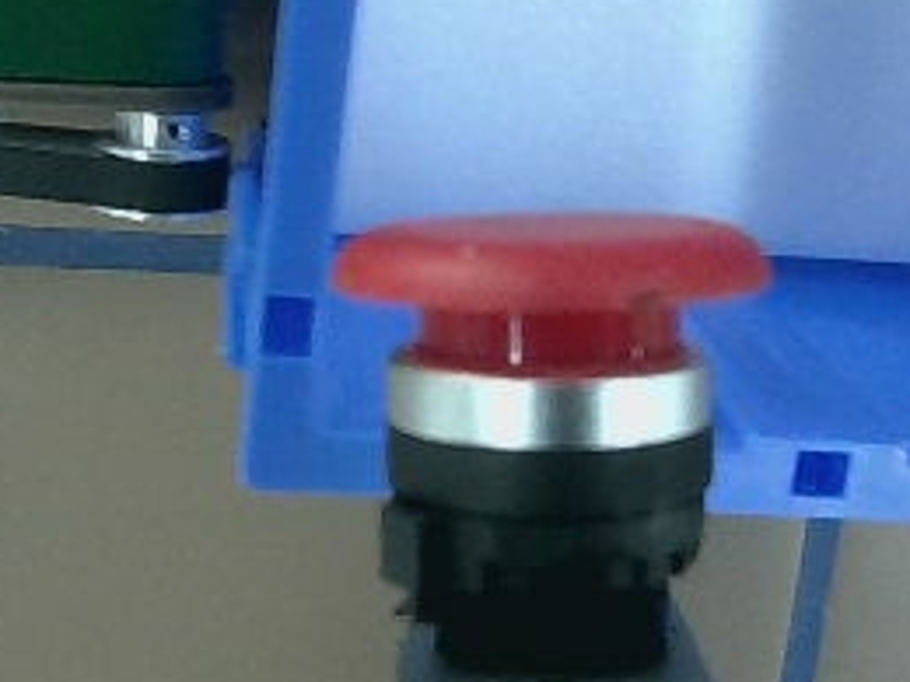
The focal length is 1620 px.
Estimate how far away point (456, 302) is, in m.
0.137
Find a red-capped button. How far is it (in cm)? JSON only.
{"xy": [519, 292], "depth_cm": 13.6}
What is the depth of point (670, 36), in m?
0.364
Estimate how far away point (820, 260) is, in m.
0.387
